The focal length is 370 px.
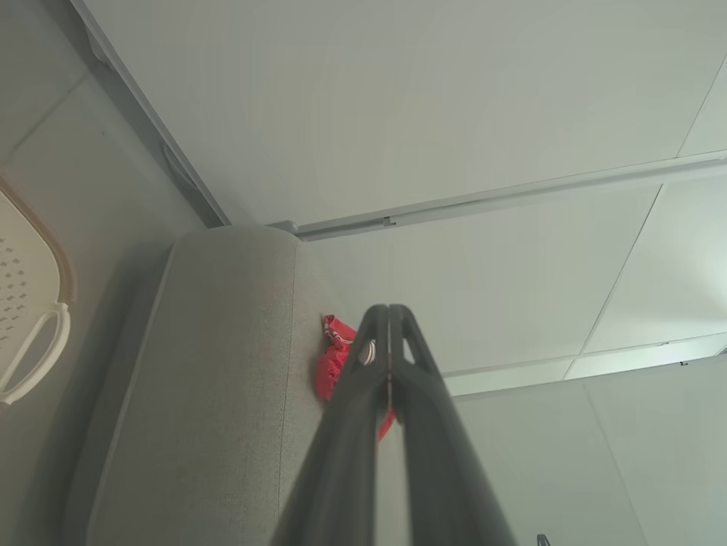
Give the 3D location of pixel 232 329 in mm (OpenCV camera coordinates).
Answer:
(-189, 82, 548)

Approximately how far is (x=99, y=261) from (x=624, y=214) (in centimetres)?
122.9

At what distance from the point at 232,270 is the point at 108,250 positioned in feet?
0.89

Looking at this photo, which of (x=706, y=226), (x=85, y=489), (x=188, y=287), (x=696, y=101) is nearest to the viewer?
(x=85, y=489)

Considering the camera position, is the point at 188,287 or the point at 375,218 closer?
the point at 188,287

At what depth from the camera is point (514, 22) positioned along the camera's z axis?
641 millimetres

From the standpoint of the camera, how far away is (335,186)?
903mm

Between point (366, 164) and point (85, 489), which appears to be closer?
point (85, 489)

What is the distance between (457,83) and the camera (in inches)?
28.59

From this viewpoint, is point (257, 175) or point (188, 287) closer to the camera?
point (188, 287)

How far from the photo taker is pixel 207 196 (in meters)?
0.91

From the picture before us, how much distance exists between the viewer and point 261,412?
482 millimetres

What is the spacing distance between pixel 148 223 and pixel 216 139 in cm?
22.4

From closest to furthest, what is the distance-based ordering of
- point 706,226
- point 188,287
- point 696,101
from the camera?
point 188,287 < point 696,101 < point 706,226

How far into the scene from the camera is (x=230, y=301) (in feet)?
1.91

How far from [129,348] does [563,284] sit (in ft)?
3.94

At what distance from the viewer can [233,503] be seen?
0.41 m

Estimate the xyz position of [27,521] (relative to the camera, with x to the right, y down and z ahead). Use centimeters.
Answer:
(-42.9, 31.5, 46.1)

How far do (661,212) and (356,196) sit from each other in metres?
0.83

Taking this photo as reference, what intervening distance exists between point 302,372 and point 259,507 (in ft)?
0.62

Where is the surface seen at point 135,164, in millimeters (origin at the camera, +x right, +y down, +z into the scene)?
(-465, -221, 795)

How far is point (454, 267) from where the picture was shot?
1.12m

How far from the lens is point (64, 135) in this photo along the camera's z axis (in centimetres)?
66.0
